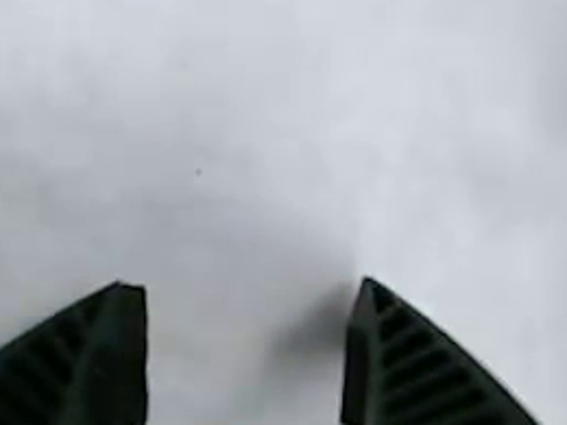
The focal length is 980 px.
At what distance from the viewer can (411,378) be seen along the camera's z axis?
4.48 inches

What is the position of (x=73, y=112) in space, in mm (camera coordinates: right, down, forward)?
(-32, -15, 148)

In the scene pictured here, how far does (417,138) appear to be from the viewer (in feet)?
0.48

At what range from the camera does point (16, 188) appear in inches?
5.85

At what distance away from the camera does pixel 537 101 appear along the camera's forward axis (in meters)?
0.15

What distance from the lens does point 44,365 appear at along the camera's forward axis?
0.12 metres

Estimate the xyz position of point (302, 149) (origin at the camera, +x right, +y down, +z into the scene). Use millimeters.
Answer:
(3, -9, 148)

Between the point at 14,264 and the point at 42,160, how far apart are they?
1.7cm

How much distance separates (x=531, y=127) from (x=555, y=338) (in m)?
0.03

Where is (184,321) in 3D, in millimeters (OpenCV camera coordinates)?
(-15, 17, 150)

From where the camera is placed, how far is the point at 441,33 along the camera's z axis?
146mm

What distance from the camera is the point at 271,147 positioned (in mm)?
148

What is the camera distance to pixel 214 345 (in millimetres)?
150

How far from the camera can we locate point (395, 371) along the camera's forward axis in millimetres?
114

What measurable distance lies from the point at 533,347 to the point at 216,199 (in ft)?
0.17

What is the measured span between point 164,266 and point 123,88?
28 millimetres

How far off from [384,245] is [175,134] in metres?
0.04
